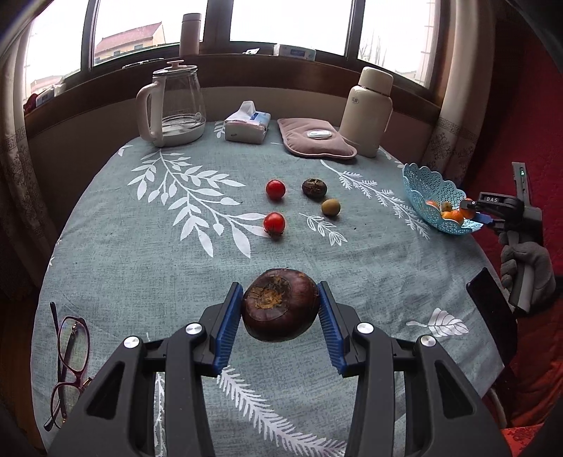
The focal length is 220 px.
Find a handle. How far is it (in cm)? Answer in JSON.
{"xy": [147, 135], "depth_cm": 37.0}
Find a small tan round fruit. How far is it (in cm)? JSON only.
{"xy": [331, 207], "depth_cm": 30.8}
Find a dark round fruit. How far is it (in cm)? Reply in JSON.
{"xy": [280, 303], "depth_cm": 10.1}
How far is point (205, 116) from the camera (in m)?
0.483
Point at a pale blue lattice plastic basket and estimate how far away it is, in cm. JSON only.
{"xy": [425, 184], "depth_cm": 42.2}
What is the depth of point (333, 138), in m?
0.466
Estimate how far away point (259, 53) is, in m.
0.526
